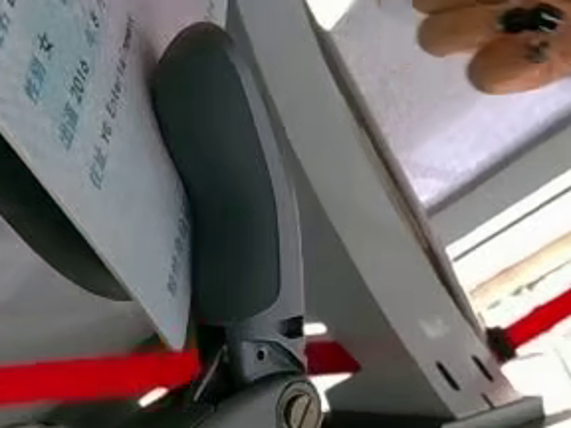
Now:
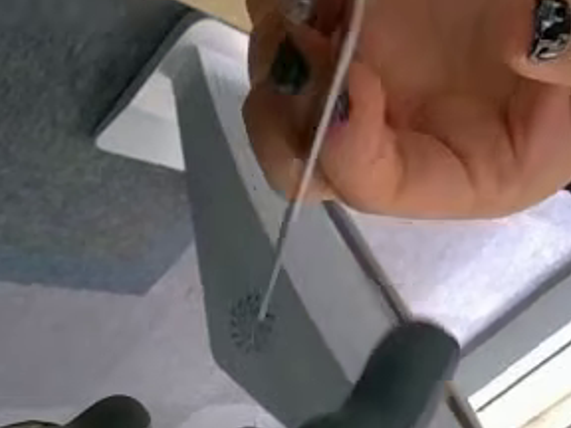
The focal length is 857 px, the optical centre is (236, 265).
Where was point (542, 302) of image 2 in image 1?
[526, 156]
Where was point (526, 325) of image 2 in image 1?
[508, 179]
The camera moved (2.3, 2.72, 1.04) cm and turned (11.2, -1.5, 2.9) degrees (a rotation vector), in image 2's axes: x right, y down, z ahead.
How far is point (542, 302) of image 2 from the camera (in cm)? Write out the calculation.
In image 1: (526, 156)
Lens distortion: small
With the camera's turn undone = (526, 156) rotated by (-11.2, 1.5, -2.9) degrees = (547, 309)
Parallax in y = 309 − 302 = 7 px, too small to triangulate
Depth by eye ≈ 344.3 cm
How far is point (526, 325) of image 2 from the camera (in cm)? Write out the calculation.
In image 1: (508, 179)
Lens distortion: small
With the camera's turn undone = (508, 179) rotated by (-11.2, 1.5, -2.9) degrees = (532, 333)
Parallax in y = 333 − 325 = 8 px, too small to triangulate
Depth by eye ≈ 347.2 cm
